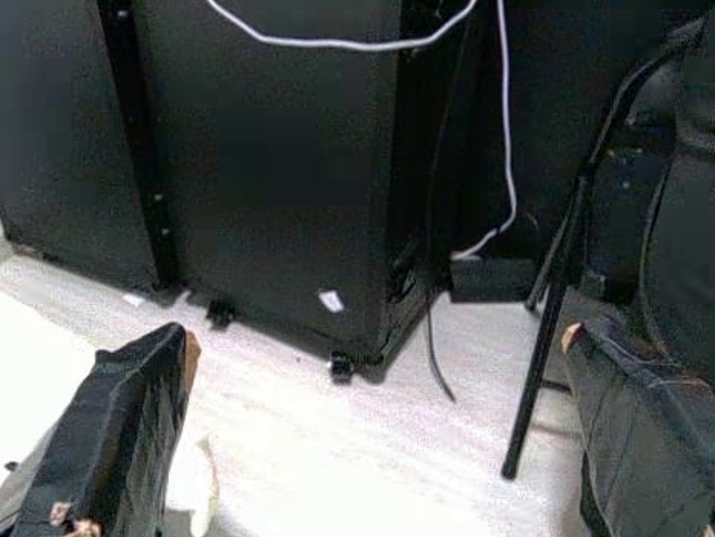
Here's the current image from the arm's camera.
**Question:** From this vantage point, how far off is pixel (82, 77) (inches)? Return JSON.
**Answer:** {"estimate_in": 37.7}

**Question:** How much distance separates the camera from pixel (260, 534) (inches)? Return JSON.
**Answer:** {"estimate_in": 35.6}

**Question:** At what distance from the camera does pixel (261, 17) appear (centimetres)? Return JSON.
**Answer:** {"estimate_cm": 78.8}

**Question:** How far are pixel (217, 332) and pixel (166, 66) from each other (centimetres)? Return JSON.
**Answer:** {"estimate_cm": 51.9}

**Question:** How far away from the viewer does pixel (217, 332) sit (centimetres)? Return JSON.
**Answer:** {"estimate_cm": 121.1}

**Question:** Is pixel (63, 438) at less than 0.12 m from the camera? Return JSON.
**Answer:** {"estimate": true}

